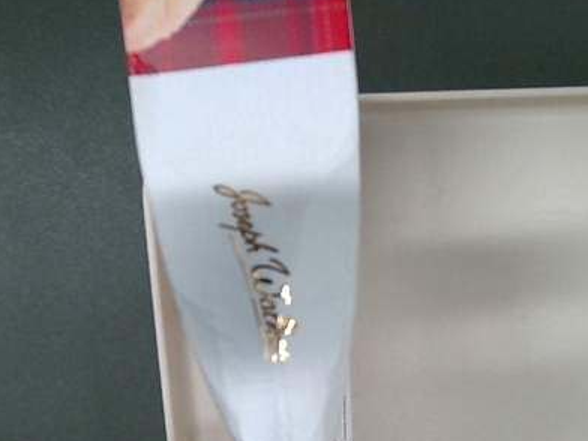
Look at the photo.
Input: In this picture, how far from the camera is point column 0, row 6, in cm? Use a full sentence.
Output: Measured from the camera, point column 0, row 6 is 23 cm away.
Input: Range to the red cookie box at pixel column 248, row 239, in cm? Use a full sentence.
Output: The z-distance from the camera to the red cookie box at pixel column 248, row 239 is 11 cm.
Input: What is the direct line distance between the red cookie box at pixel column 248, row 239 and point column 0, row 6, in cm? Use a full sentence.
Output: The distance of the red cookie box at pixel column 248, row 239 from point column 0, row 6 is about 18 cm.
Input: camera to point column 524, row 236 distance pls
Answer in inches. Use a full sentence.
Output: The depth of point column 524, row 236 is 9 in.
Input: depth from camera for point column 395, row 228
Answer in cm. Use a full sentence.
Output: From the lens, point column 395, row 228 is about 24 cm away.
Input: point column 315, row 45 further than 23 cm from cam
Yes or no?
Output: no
